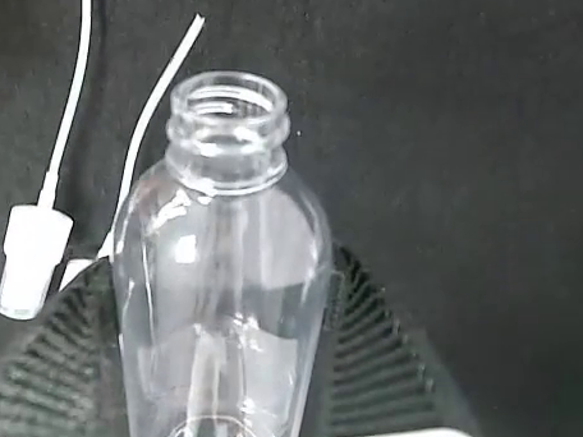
**Question:** Give the depth of point column 386, row 233 relative to the camera. [cm]
**Answer:** Approximately 23.4 cm

**Question:** How much distance separates the camera from point column 481, row 8? [cm]
**Answer:** Approximately 21.8 cm

**Question:** From the camera's viewpoint, is point column 86, row 155 closer in than point column 73, row 350? True or false?
**Answer:** False

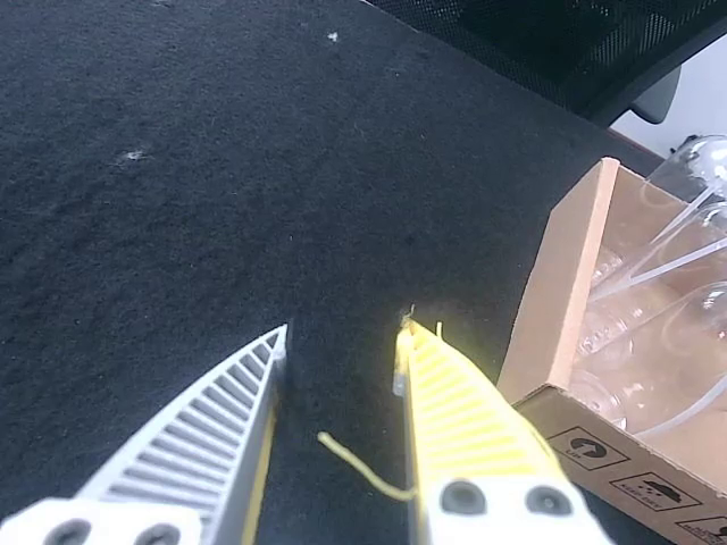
**Question:** Give the depth of point column 122, row 358 relative to the camera. [cm]
**Answer:** Approximately 19.3 cm

**Question:** How much distance separates the camera from point column 190, row 64? [cm]
**Answer:** Approximately 29.4 cm

**Question:** From the camera's viewpoint, is point column 390, row 505 closer in than point column 677, row 387? True or false?
**Answer:** True

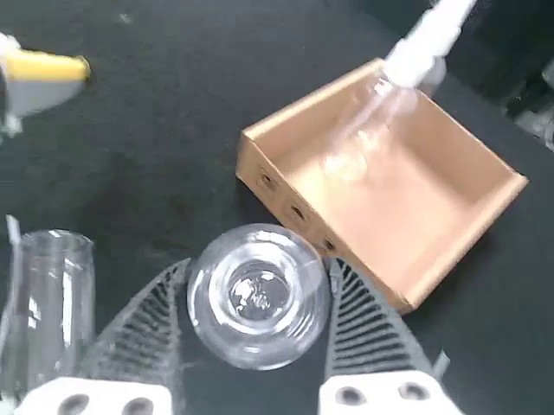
**Question:** Give the depth of point column 331, row 229 relative to the camera. [cm]
**Answer:** Approximately 25.1 cm

**Question:** How much distance separates the camera from point column 30, row 69? [cm]
**Answer:** Approximately 18.2 cm

**Question:** From the camera's viewpoint, is point column 304, row 208 closer in than point column 94, row 22? True or false?
**Answer:** True

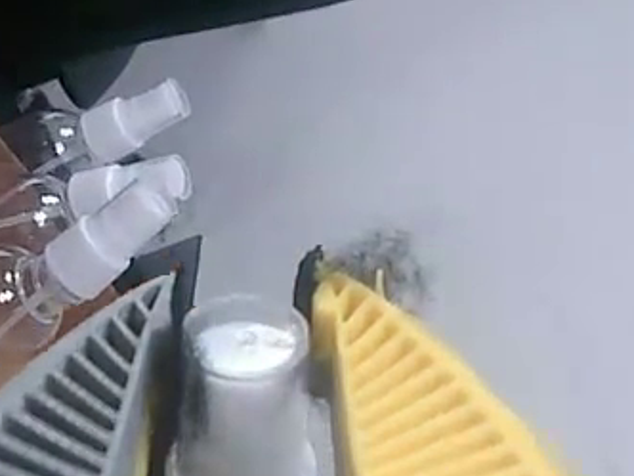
**Question:** Give the depth of point column 126, row 155 relative to the camera. [cm]
**Answer:** Approximately 34.8 cm

**Question:** How much distance separates the camera from point column 193, row 249? [cm]
**Answer:** Approximately 144.1 cm

**Question:** From the camera's viewpoint, is point column 480, row 419 closer in than point column 375, row 150? True or false?
**Answer:** True

